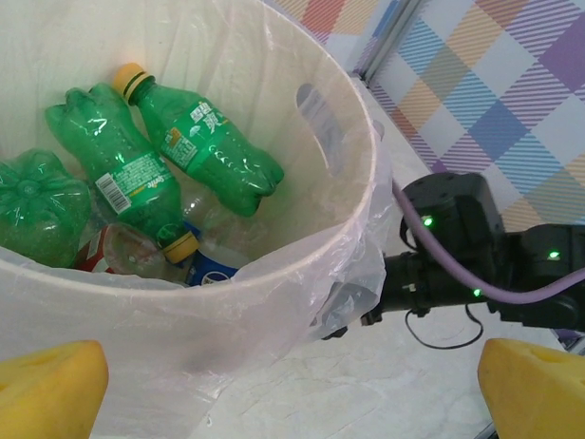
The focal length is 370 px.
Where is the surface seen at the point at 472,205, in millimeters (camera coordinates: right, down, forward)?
(137, -11, 284)

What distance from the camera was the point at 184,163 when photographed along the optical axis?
0.31m

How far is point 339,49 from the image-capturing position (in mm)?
857

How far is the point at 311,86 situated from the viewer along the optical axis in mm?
293

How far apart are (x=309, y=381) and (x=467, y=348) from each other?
270 millimetres

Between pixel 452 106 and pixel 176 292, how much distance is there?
0.82 m

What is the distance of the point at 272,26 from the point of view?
29.0 centimetres

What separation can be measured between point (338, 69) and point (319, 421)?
0.37 m

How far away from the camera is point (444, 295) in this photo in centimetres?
32.9

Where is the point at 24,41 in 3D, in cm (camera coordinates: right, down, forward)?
(-18.5, -12.3, 25.2)

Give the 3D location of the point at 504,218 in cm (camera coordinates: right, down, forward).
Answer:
(43.3, -0.3, 76.0)

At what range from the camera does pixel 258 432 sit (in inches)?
15.23

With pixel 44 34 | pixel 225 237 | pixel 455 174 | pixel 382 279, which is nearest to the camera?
pixel 382 279

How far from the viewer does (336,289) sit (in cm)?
21.9

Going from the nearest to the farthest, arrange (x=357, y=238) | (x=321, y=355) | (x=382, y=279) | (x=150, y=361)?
(x=150, y=361) → (x=357, y=238) → (x=382, y=279) → (x=321, y=355)

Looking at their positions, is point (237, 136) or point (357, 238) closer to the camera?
point (357, 238)

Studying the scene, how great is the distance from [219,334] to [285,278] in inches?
1.30

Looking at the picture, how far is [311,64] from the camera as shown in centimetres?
28.6

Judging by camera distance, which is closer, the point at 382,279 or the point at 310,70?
the point at 382,279

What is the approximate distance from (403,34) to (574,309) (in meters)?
0.77

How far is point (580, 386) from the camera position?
0.07 m

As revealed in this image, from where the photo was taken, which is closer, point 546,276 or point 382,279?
point 382,279

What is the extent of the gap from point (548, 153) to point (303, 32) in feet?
1.98
